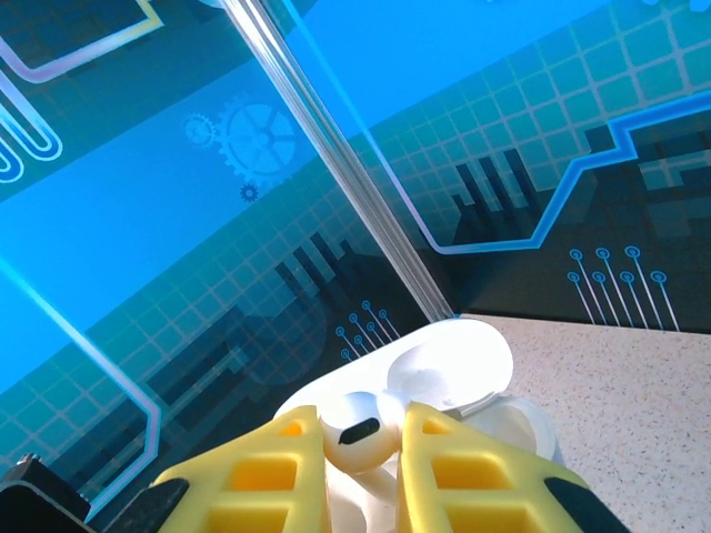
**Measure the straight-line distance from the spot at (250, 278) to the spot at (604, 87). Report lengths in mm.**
553 millimeters

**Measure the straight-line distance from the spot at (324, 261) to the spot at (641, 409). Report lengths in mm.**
521 millimeters

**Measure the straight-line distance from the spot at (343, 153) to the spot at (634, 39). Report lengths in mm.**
485 millimeters

